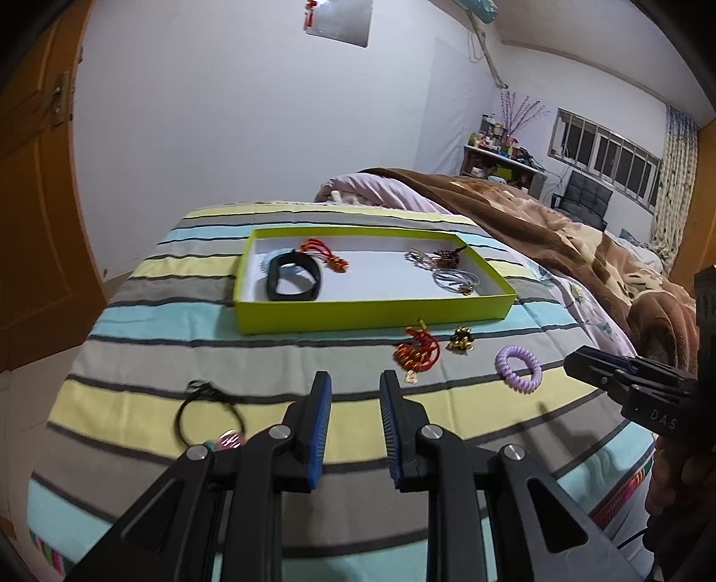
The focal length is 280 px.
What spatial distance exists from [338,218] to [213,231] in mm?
204

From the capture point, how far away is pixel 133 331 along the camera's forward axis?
0.633 feet

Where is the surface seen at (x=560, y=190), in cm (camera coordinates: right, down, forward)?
(186.4, -105.3, 177.8)

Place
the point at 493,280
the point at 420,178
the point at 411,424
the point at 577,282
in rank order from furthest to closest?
the point at 420,178 → the point at 577,282 → the point at 493,280 → the point at 411,424

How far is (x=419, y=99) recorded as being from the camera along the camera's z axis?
1.441 meters

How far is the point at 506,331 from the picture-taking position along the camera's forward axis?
26.1 centimetres

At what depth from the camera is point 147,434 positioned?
0.129m

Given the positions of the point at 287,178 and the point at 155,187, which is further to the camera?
the point at 287,178

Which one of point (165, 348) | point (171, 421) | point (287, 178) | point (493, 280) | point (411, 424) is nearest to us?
point (411, 424)

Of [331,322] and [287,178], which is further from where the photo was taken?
[287,178]

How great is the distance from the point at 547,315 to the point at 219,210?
0.552m

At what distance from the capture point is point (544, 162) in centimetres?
180.4

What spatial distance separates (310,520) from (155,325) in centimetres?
20.6

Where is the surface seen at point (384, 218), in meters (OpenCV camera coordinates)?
(0.057, -0.160, 0.471)

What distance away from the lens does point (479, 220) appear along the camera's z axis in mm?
689

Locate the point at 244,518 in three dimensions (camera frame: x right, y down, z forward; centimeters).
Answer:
(-2.4, 4.6, 4.4)

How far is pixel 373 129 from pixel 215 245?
149.7 centimetres

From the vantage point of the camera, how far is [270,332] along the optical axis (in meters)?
0.220

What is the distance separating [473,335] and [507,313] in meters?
0.065

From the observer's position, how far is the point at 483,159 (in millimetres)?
2077

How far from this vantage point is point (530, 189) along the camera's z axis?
5.930ft

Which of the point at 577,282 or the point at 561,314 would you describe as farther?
the point at 577,282

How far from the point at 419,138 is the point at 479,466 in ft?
6.832
